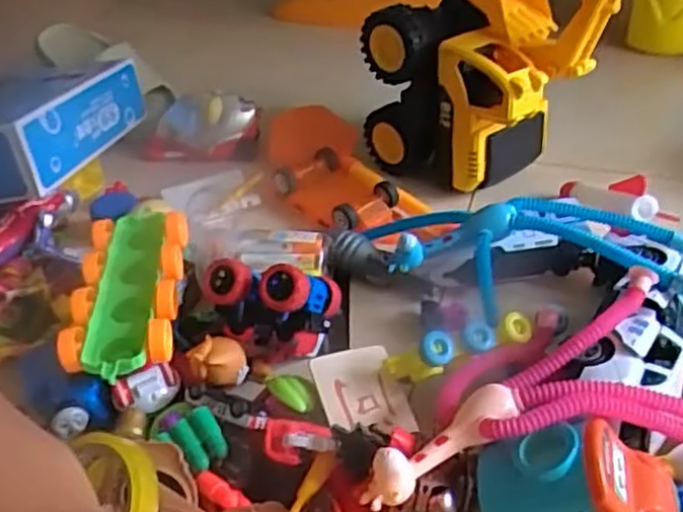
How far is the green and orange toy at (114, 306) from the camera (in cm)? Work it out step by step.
Edges: (135, 209), (111, 383)
True size ≈ 14.9 cm
Size in pixels = sqrt((135 - 111)^2 + (383 - 209)^2) = 176 px
Focal length ≈ 740 px
Depth = focal length * true size / size in pixels = 740 * 14.9 / 176 = 62.6 cm
